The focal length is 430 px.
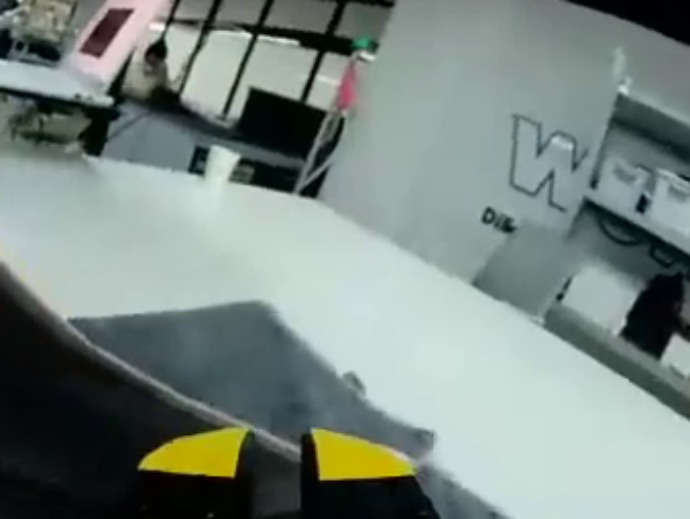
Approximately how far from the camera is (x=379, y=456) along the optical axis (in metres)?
0.096

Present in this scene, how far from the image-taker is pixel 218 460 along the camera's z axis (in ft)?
0.285

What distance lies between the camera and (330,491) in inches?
3.21

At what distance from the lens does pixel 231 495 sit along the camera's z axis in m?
0.075

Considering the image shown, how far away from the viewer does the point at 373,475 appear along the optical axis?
3.47 inches

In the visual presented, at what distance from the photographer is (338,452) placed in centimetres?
9.8

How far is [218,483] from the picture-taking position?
7.8 cm

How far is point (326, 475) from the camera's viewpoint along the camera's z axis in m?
0.088

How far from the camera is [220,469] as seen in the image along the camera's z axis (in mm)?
84
